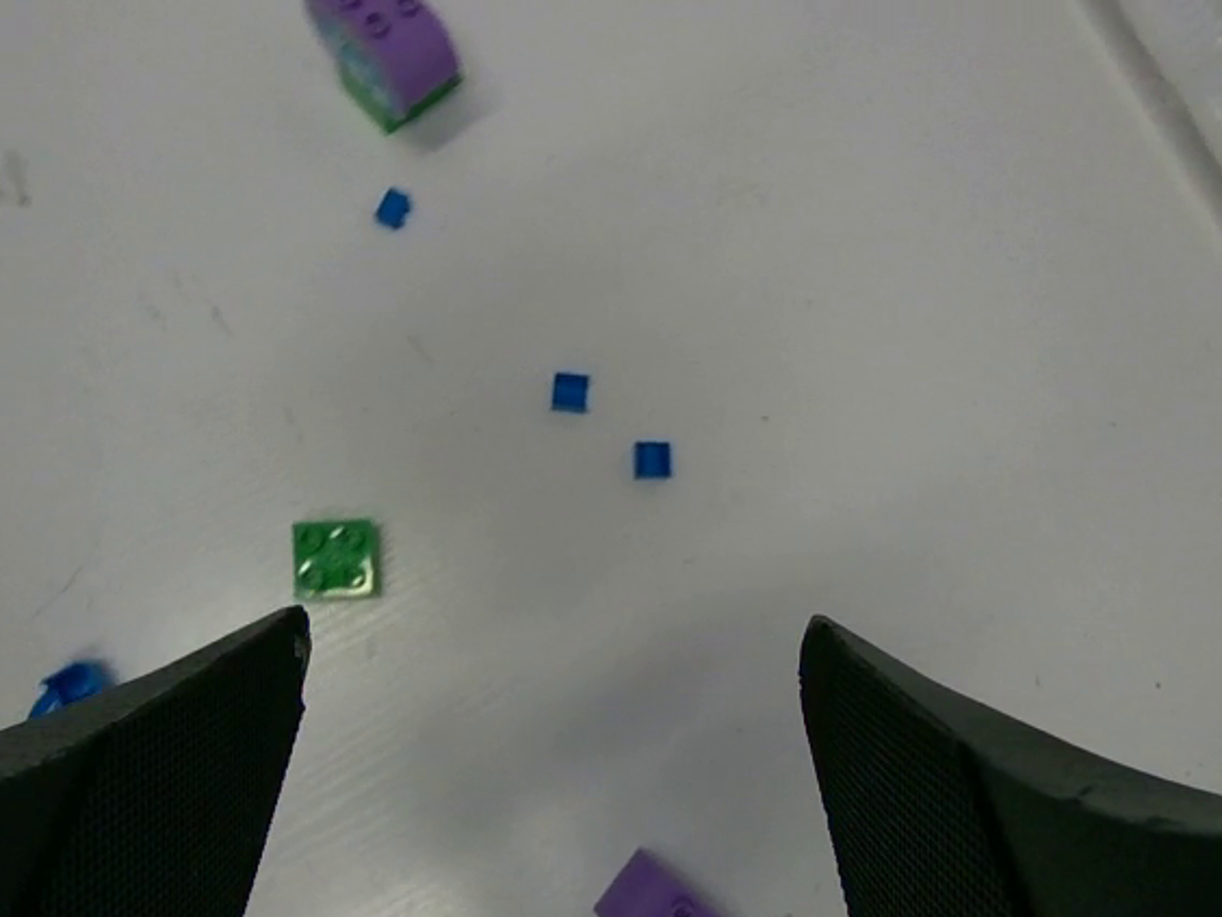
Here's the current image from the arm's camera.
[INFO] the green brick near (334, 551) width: 3.2 cm.
